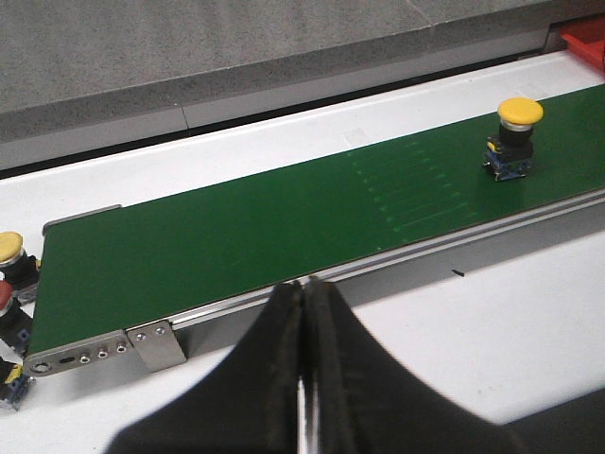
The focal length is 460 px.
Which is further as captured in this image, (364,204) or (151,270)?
(364,204)

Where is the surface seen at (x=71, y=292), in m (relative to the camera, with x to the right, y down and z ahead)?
(-0.202, 0.075, 0.406)

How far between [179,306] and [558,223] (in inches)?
15.86

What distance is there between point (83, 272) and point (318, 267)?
21.2cm

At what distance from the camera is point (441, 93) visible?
710mm

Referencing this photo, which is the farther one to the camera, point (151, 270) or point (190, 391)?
point (151, 270)

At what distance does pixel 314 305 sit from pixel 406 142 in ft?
1.441

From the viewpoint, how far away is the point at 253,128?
686mm

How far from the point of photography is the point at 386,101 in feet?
2.324

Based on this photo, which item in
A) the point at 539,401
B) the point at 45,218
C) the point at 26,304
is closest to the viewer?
the point at 539,401

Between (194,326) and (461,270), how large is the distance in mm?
273

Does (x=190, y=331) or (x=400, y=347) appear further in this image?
(x=190, y=331)

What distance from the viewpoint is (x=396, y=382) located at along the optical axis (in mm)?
73

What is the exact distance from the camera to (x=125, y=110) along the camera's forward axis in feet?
2.058

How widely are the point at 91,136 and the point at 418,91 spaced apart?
1.587 feet

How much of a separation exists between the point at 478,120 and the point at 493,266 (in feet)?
0.551

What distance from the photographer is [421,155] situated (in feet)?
1.633

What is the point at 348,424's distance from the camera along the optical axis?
0.064 metres

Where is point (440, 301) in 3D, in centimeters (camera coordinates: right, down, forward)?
(13.3, 9.2, 45.1)

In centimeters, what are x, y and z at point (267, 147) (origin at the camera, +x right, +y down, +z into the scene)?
(-5.1, -8.3, 65.0)

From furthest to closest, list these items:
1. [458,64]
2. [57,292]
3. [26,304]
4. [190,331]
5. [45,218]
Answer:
[458,64]
[45,218]
[26,304]
[190,331]
[57,292]

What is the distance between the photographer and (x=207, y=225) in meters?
0.451

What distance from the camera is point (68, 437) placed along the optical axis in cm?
38.7
